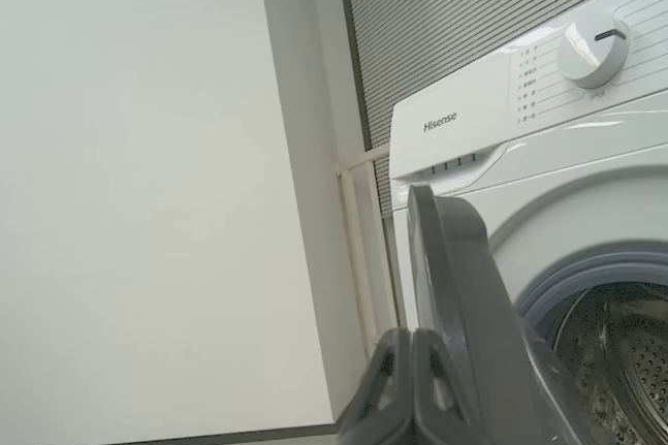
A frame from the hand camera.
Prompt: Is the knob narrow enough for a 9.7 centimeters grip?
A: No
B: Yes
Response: B

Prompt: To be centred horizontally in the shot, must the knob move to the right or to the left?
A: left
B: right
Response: A

